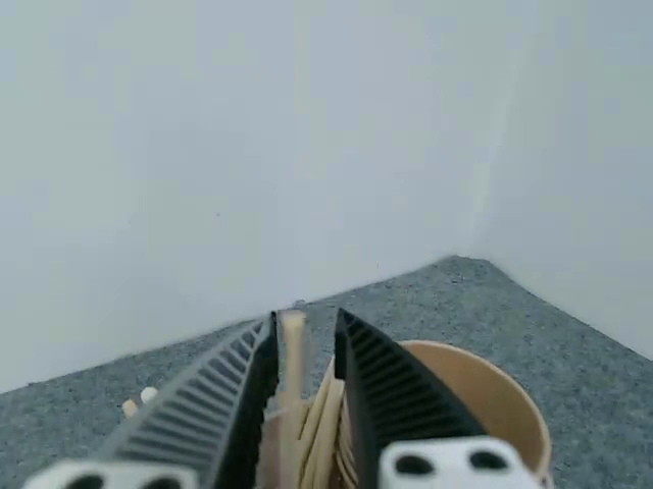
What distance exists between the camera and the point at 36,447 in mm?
395

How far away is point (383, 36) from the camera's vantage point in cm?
48.6

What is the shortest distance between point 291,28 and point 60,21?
190mm

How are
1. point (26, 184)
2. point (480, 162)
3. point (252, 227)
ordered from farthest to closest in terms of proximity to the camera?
1. point (480, 162)
2. point (252, 227)
3. point (26, 184)

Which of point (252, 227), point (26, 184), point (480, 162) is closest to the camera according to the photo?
point (26, 184)

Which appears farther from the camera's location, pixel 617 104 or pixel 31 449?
pixel 617 104

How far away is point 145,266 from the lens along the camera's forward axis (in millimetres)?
457

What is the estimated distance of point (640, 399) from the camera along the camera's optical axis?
510 millimetres

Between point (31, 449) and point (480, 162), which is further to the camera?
point (480, 162)

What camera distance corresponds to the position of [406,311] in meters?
0.621

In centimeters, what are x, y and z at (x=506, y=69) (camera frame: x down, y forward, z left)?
(-22.5, 61.6, -25.3)

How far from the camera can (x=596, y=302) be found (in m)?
0.627

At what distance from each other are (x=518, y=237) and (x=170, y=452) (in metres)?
0.703

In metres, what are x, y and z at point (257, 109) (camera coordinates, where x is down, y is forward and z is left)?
(-0.124, 0.445, 0.055)

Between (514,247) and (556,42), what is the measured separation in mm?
287

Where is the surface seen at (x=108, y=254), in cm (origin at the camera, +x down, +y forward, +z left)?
(1.4, 43.1, 19.1)

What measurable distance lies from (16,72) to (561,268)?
0.666 m

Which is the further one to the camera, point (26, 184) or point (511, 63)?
point (511, 63)

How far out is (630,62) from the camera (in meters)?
0.536

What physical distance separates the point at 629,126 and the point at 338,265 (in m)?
0.385

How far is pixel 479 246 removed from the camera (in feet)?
2.486

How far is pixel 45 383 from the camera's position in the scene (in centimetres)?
45.8

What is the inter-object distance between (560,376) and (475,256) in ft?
0.879
